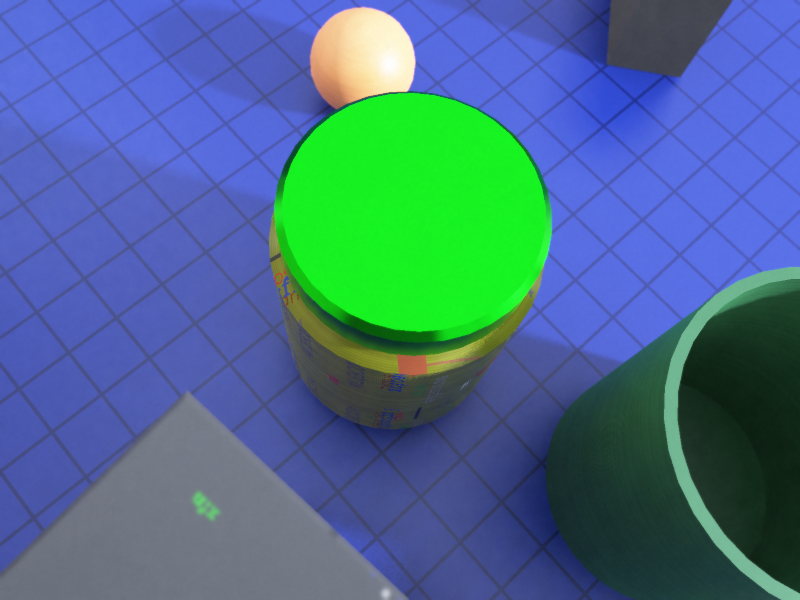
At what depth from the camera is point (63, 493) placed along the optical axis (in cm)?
24.5

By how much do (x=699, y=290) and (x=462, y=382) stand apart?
127 millimetres

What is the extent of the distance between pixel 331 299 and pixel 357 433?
0.10 m

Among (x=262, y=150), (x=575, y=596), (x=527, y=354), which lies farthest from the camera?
(x=262, y=150)

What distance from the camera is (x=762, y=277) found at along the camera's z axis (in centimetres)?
17.6

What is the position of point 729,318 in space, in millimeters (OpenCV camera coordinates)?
(90, 5, 204)

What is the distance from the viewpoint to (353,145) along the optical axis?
181mm

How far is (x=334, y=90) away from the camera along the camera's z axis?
276 millimetres

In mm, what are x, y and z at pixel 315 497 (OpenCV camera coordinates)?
(-28, 66, 250)

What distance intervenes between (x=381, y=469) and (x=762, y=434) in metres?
0.13

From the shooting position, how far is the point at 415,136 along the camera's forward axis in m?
0.18

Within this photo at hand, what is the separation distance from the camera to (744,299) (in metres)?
0.19

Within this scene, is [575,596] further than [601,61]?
No

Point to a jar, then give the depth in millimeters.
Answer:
(405,253), 173 millimeters

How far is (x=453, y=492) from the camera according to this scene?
0.25m

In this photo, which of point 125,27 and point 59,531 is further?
point 125,27

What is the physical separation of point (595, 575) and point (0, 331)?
219 millimetres

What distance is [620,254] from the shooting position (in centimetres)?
28.9
